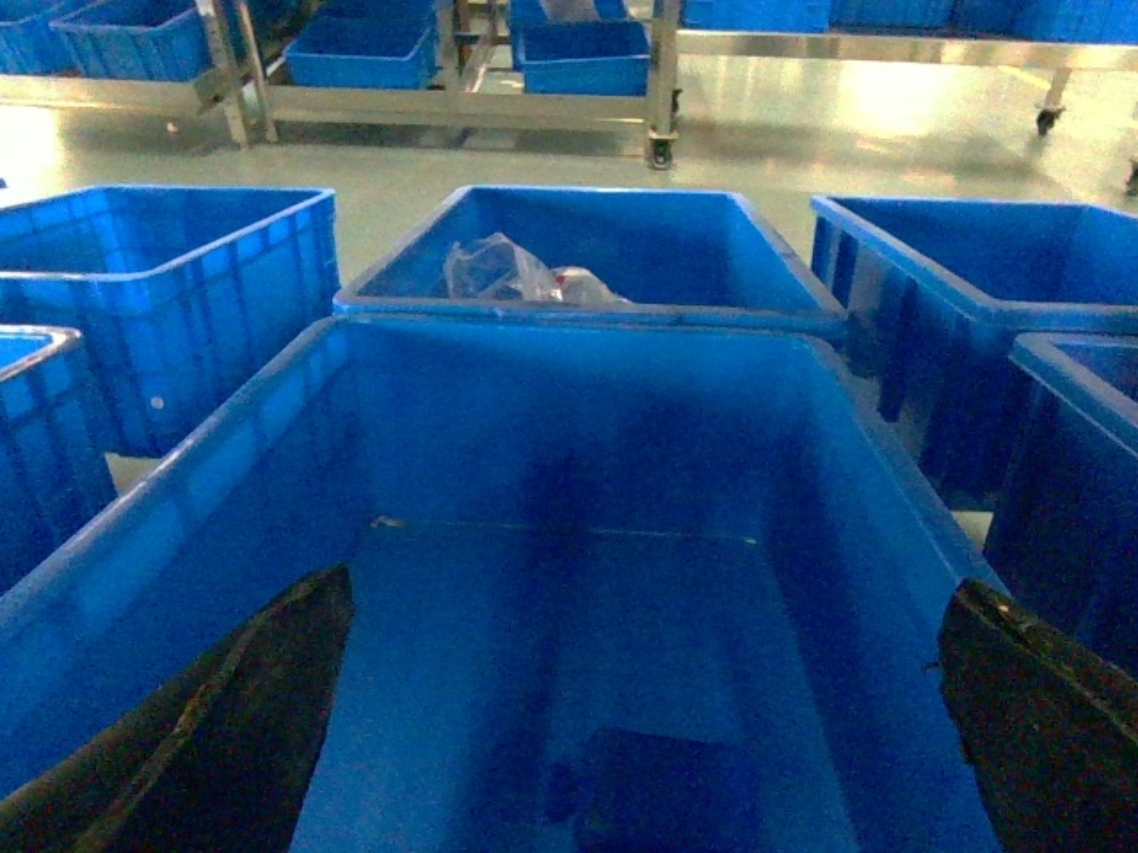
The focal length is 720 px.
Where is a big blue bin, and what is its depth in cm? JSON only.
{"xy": [740, 276], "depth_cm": 79.6}
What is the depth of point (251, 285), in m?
0.703
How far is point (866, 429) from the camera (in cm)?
34.1
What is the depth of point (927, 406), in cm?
57.4
